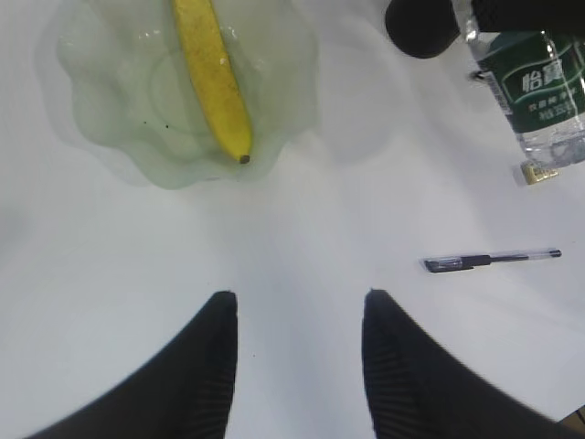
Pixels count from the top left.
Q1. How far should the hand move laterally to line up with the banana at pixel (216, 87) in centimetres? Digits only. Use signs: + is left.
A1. +7.2

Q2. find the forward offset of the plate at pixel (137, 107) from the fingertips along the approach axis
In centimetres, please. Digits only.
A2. 31.4

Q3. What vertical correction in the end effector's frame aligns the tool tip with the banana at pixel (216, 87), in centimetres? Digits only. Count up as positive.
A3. +2.7

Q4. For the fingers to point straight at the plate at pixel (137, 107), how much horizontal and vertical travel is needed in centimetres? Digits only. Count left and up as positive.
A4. +14.6, +0.8

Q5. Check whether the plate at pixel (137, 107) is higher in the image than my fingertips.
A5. Yes

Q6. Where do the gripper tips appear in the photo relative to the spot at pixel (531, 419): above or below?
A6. Above

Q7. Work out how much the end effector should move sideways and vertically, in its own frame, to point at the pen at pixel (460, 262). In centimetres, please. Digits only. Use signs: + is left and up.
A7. -16.1, -14.1

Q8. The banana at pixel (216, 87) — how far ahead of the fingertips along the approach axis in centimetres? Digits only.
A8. 30.6

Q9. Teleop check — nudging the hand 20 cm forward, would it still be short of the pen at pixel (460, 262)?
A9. Yes

